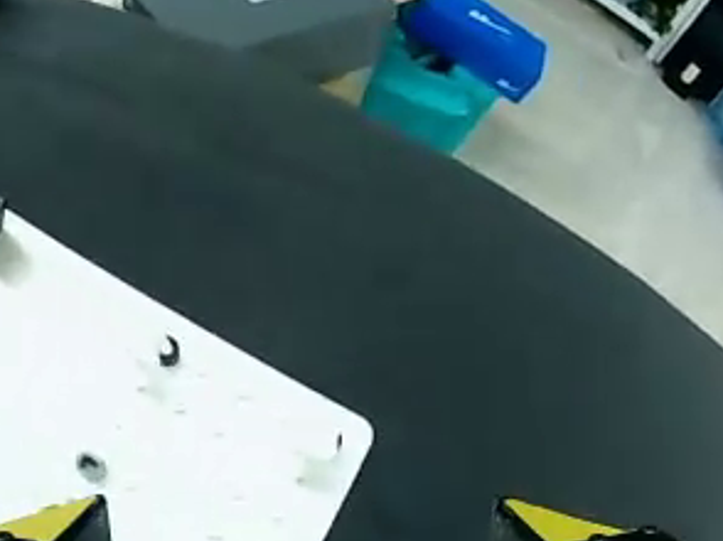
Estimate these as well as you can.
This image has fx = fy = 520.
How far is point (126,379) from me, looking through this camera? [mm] ~205 millimeters
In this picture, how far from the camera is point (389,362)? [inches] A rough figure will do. ~10 inches
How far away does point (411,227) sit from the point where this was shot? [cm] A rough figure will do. ~30 centimeters
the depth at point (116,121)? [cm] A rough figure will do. ~28 centimeters
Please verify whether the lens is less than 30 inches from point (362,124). yes
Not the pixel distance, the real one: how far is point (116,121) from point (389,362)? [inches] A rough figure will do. ~8 inches
